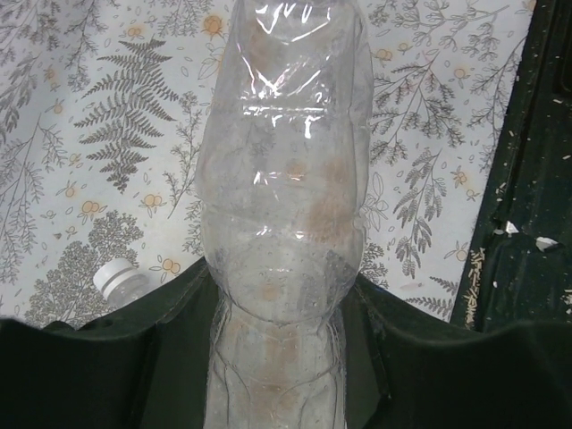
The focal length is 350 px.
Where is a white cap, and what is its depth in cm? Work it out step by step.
Location: (118, 270)
Endpoints: (105, 263), (120, 283)
Span in the image = sqrt((120 - 105)^2 + (283 - 263)^2) = 25 px
True span ≈ 1.9 cm
Distance from the camera = focal length * true span / span in the image = 350 * 1.9 / 25 = 26.6 cm
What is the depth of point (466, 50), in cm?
30.7
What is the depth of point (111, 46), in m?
0.348
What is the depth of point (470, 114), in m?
0.296
